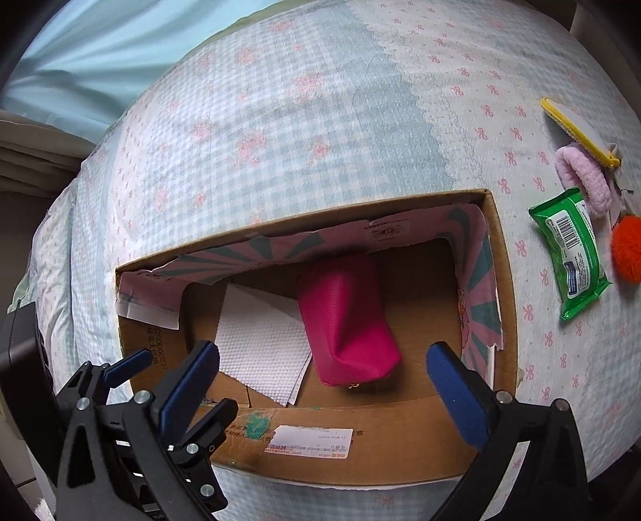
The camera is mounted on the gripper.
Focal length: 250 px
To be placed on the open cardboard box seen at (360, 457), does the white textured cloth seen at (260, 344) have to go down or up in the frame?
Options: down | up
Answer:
down
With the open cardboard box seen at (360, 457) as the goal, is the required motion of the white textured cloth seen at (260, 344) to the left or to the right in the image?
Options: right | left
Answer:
right
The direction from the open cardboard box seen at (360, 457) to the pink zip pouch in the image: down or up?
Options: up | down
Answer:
up
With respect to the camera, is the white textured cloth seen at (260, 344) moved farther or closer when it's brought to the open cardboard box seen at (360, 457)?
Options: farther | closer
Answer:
closer
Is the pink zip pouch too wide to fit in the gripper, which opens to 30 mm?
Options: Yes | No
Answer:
Yes
